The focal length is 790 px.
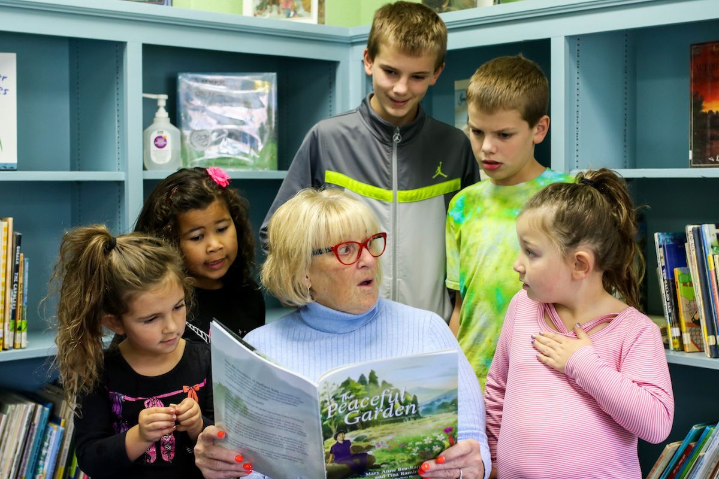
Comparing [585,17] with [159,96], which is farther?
[159,96]

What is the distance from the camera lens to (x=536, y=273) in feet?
5.28

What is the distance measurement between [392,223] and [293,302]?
58cm

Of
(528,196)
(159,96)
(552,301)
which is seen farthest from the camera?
(159,96)

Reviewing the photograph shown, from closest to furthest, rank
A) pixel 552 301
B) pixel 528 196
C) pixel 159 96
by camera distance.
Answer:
pixel 552 301, pixel 528 196, pixel 159 96

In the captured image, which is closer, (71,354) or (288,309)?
(71,354)

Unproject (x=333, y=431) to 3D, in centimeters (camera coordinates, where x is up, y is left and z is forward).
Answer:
(-31, 4, 125)

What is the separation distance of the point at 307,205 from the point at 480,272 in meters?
0.51

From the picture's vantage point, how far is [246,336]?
1708 mm

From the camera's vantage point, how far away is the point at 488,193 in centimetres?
198

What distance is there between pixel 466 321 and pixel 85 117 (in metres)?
1.42

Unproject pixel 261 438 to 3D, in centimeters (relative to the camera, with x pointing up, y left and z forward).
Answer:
(-34, 17, 136)

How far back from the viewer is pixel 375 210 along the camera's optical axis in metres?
2.19

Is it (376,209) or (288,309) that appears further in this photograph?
(288,309)

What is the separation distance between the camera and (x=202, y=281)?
2.08m

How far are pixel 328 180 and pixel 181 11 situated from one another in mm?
730

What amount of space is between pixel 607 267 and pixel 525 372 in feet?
0.90

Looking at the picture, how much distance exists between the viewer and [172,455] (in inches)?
66.3

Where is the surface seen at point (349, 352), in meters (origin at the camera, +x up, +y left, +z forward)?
(-0.23, 0.02, 1.64)

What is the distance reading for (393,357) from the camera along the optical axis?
122 cm

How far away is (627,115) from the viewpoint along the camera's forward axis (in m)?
2.36

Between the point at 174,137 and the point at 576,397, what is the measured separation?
5.09 feet

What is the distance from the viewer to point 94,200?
2543 millimetres
